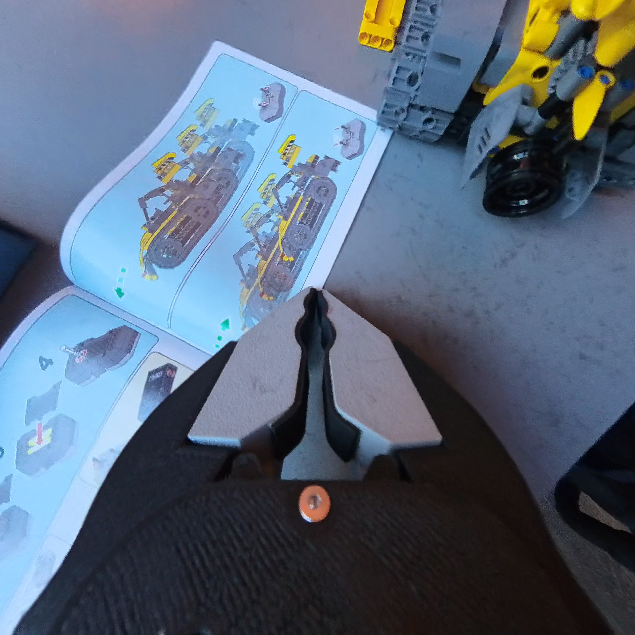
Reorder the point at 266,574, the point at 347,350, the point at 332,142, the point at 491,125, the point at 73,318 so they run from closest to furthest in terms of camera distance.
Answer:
the point at 266,574
the point at 347,350
the point at 491,125
the point at 73,318
the point at 332,142

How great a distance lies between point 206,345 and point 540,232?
8.38 inches

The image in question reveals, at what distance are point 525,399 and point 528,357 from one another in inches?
0.95

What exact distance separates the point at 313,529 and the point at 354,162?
7.12 inches

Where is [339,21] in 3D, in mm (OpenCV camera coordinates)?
(15, -197, 177)

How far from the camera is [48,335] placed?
5.66 inches

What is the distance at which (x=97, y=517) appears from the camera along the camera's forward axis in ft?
0.168

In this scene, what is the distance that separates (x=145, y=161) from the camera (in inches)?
6.30

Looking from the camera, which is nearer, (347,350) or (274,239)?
(347,350)

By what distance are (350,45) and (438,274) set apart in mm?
163

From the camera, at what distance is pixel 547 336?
0.159m

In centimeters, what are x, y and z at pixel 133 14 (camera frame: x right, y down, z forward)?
(-11.8, -19.5, 17.1)

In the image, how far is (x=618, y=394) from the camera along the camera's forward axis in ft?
0.514

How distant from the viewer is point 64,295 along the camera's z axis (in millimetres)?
148

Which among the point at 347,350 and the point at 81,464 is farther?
the point at 81,464

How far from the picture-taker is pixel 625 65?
0.098 meters

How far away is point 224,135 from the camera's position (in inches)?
6.46
